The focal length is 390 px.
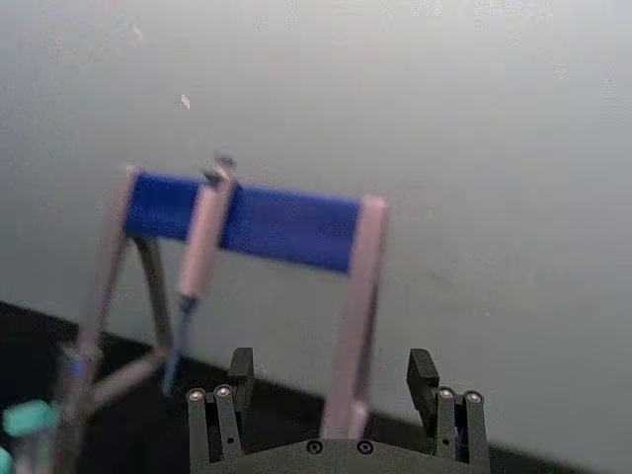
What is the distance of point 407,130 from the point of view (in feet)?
1.433

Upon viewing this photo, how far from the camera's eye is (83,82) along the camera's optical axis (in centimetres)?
56.2

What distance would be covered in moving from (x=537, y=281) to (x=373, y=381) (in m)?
0.225

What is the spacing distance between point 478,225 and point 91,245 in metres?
0.558

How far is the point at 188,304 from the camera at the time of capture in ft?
1.193

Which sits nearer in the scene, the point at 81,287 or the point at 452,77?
the point at 452,77

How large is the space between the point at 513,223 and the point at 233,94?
14.46 inches

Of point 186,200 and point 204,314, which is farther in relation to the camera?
point 204,314

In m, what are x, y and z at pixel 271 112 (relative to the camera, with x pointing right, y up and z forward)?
(-0.053, 0.156, 0.483)

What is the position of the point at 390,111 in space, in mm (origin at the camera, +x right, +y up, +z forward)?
(87, 143, 439)

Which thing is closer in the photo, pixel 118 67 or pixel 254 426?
pixel 254 426

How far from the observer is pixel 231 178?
380mm

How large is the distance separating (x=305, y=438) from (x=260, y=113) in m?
0.388

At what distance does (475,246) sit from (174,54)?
45.1 centimetres

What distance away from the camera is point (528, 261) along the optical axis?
16.51 inches

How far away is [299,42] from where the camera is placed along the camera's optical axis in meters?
0.459

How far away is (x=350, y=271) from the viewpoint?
0.342m

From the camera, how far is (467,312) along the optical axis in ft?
1.464

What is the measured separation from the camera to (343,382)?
0.333 metres

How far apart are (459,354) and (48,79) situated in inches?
27.32

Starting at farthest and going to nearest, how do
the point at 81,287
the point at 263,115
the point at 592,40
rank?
the point at 81,287 > the point at 263,115 > the point at 592,40

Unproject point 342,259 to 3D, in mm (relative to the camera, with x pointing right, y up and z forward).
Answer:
(26, -20, 349)

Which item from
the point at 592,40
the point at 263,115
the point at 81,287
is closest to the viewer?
the point at 592,40
